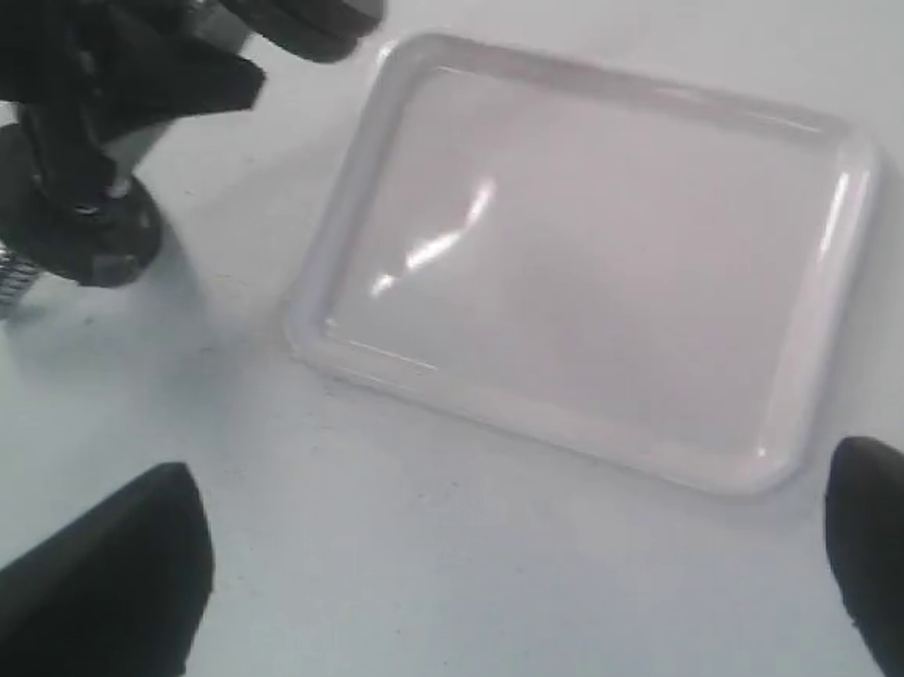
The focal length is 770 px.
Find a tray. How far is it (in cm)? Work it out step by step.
Location: (595, 266)
Opposite edges: (335, 186), (839, 323)
Size in pixels = sqrt((839 - 335)^2 + (323 - 186)^2) = 522 px
True size: about 26.4 cm
Distance = focal length * true size / size in pixels = 770 * 26.4 / 522 = 38.9 cm
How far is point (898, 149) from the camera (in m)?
0.393
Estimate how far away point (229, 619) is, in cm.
36.1
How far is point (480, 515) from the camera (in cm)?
36.4
